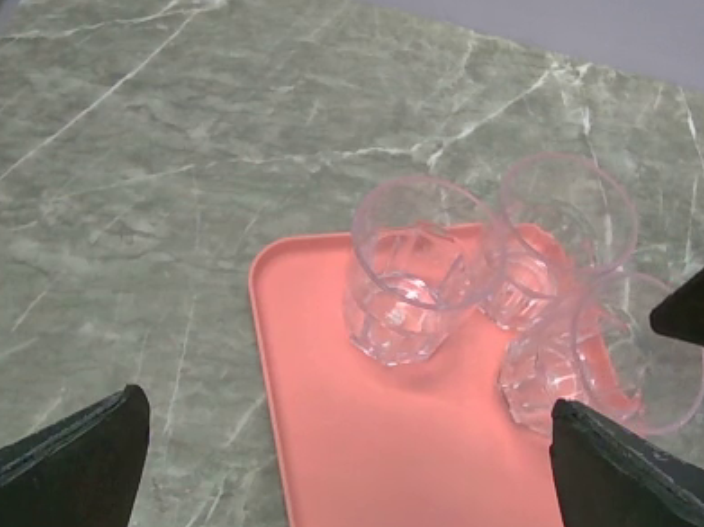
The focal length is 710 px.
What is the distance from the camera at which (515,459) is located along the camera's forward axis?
1.334 feet

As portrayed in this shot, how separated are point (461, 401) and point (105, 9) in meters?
0.394

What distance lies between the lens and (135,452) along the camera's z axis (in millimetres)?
142

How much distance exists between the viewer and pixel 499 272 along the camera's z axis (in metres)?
0.473

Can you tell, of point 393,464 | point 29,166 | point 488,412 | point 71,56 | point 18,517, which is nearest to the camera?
point 18,517

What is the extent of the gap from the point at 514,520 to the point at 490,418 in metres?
0.062

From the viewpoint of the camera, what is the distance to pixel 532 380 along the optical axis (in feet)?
1.432

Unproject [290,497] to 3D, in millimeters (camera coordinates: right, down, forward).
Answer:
(-33, 127, 373)

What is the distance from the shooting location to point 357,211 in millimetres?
477

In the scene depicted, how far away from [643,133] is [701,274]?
28.2cm

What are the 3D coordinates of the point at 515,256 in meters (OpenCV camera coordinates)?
(0.112, -0.004, 0.481)

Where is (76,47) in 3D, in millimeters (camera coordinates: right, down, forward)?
(-198, -154, 526)

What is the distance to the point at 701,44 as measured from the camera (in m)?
0.597

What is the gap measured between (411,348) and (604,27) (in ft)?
1.137

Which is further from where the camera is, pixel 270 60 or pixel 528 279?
pixel 270 60

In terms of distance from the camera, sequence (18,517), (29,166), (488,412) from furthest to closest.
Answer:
(29,166), (488,412), (18,517)

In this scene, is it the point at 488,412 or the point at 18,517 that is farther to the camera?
the point at 488,412

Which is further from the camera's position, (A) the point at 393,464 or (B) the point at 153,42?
(B) the point at 153,42

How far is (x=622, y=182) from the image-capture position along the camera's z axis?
21.62 inches

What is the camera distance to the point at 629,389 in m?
0.449

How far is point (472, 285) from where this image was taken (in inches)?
18.33

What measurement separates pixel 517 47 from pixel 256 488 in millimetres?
432

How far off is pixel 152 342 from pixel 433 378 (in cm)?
16.8
